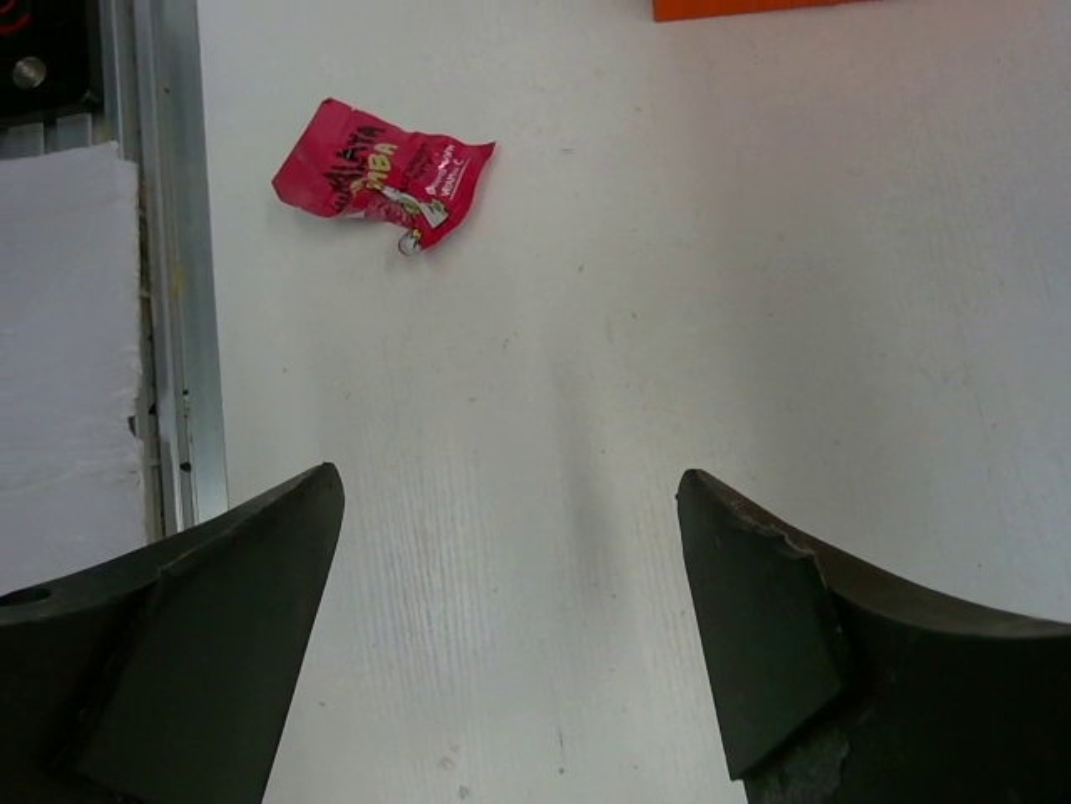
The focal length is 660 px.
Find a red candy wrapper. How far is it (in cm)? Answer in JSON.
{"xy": [355, 166], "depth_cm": 35.4}
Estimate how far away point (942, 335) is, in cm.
32.6
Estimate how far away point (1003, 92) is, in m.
0.342
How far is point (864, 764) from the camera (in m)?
0.069
